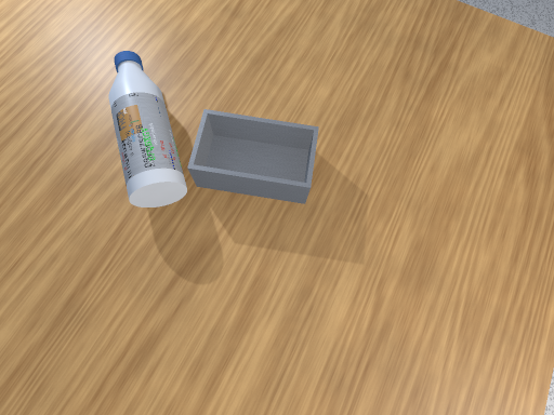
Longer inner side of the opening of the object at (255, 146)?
11cm
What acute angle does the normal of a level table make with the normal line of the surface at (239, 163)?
0°
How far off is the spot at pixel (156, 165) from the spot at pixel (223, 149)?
9cm
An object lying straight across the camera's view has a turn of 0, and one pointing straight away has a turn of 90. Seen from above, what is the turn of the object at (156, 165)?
71°
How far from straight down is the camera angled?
20°
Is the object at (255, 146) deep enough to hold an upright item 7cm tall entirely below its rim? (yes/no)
No
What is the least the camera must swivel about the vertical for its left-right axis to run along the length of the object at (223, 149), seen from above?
9°
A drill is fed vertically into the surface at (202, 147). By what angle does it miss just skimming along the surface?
2°
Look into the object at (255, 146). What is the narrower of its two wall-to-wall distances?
6cm
